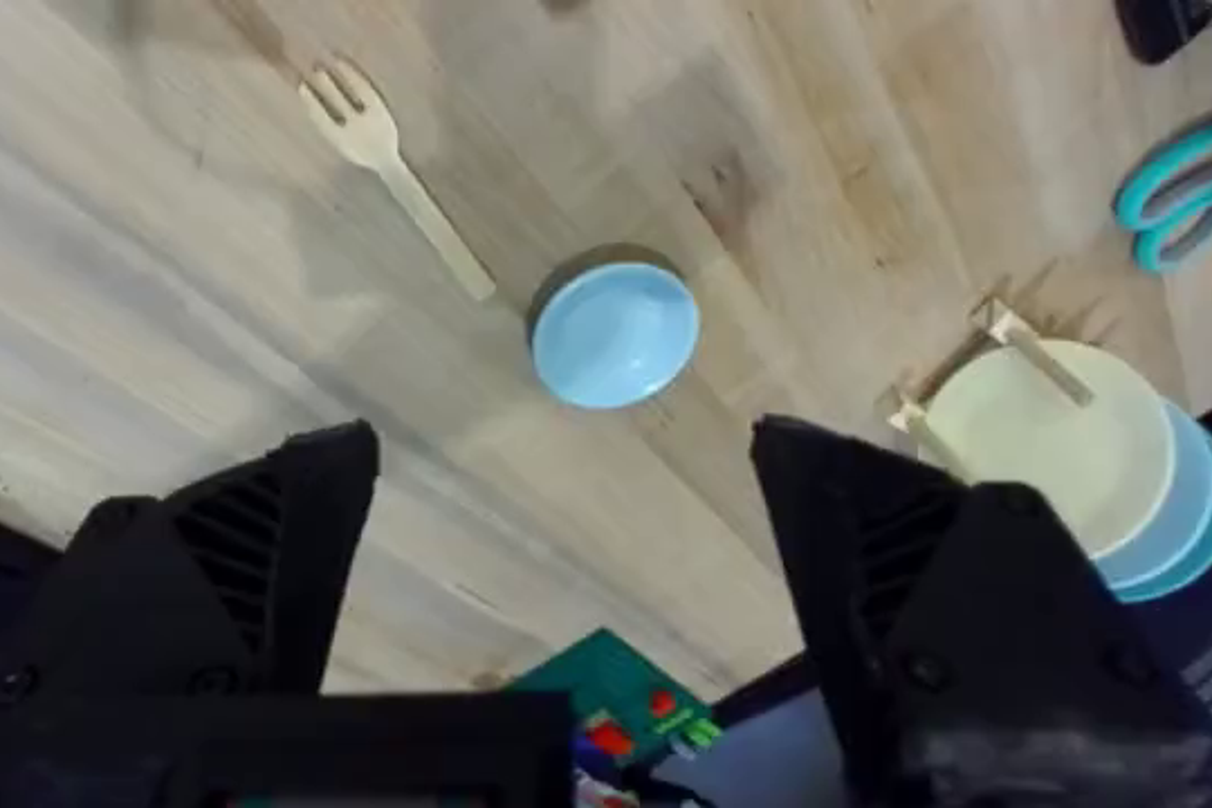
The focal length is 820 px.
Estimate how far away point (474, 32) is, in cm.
29.4
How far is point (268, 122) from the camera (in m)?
0.297
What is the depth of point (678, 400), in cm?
42.2
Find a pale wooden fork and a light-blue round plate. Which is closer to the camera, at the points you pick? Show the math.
Pale wooden fork: at (349, 108), depth ≈ 29.8 cm
Light-blue round plate: at (618, 324), depth ≈ 37.6 cm
Comparison: 29.8 < 37.6
Closer to the camera: pale wooden fork
